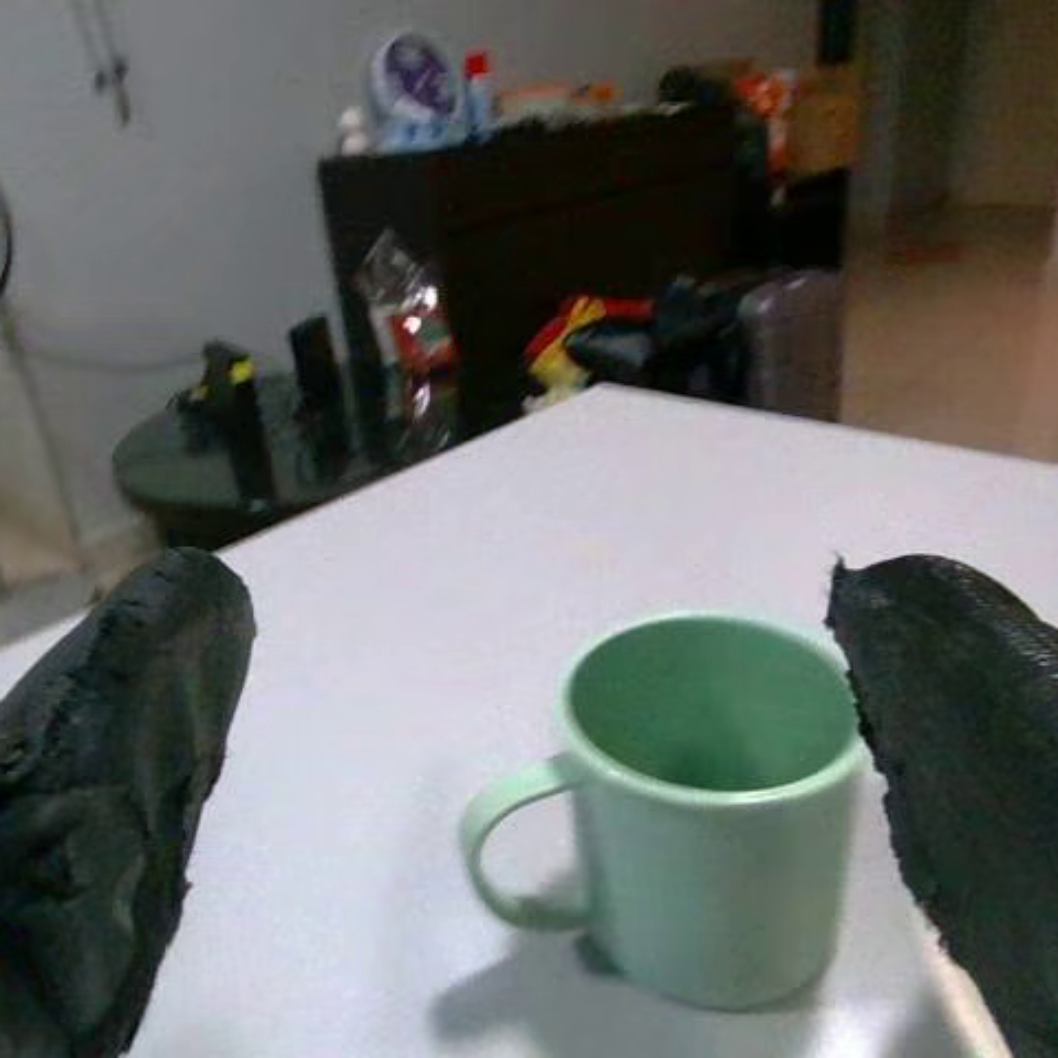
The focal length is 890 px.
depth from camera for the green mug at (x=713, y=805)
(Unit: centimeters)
21.4 cm.
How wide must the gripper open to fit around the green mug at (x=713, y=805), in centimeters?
9.1 cm.
